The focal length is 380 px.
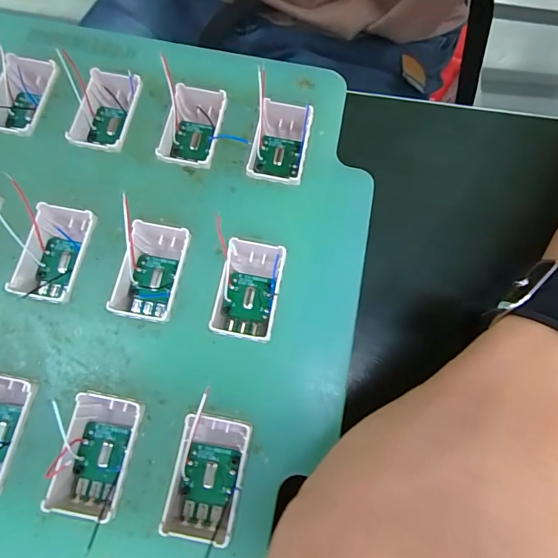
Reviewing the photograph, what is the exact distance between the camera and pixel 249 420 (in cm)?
11.0

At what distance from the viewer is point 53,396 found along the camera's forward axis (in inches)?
4.38

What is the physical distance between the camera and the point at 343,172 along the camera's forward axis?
0.438 ft

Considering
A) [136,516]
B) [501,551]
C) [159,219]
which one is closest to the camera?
[501,551]

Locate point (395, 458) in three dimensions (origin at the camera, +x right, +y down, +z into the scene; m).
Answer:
(0.024, 0.038, 0.080)

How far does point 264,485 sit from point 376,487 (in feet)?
0.132

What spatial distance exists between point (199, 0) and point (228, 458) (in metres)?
0.379

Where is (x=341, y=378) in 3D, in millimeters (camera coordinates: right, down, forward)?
(19, 30, 114)

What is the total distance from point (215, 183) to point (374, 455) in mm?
95

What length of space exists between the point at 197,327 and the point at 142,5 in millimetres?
379

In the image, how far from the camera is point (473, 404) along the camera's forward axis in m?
0.084

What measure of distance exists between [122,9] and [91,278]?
36.6 cm

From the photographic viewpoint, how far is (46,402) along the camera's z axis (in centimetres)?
11.1

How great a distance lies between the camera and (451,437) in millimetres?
80

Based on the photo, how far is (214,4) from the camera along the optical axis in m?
0.338

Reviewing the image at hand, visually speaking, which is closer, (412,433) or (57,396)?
(412,433)

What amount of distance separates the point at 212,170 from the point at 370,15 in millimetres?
241

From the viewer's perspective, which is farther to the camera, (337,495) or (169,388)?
(169,388)

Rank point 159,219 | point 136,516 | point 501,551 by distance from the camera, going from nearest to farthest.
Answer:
point 501,551
point 136,516
point 159,219

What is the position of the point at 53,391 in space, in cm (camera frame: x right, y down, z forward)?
(-6.6, 3.3, 11.1)

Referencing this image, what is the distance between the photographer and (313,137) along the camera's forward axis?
0.448ft

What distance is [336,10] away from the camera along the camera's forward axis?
293mm
